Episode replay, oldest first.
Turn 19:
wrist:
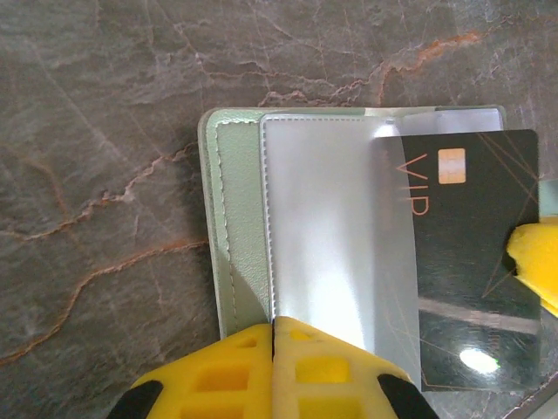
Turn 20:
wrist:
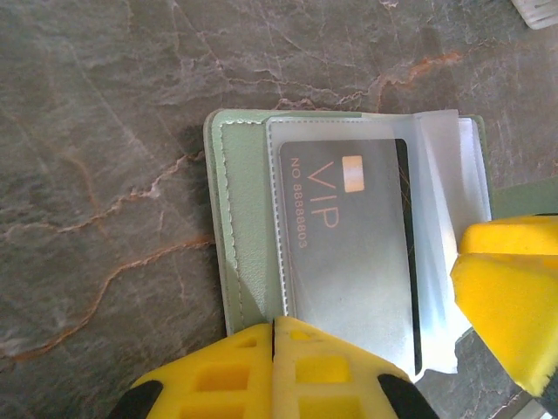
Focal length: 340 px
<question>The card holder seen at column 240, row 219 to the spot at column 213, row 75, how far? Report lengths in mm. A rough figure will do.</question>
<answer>About 39 mm.</answer>
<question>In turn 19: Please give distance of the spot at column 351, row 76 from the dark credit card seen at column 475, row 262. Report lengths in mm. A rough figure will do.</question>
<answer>About 74 mm.</answer>
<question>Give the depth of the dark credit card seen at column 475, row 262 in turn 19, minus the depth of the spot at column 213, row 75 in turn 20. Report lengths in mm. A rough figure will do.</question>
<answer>21 mm.</answer>
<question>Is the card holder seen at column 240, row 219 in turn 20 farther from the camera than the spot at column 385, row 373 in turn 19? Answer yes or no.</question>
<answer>Yes.</answer>
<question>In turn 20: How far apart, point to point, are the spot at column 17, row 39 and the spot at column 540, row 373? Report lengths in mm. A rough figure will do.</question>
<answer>About 142 mm.</answer>
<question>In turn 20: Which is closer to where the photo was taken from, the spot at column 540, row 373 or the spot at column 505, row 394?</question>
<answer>The spot at column 540, row 373.</answer>
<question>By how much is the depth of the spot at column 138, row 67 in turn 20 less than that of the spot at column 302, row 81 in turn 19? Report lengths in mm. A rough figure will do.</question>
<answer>26 mm.</answer>
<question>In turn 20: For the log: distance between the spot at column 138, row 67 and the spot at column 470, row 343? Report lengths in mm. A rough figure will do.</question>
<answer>About 188 mm.</answer>
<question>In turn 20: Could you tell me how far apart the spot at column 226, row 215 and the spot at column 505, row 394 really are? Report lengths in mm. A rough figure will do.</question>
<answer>About 207 mm.</answer>
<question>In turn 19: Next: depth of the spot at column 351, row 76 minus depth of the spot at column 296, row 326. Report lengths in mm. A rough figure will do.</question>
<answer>About 32 mm.</answer>
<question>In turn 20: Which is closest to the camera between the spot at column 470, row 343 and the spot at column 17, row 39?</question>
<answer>The spot at column 17, row 39.</answer>
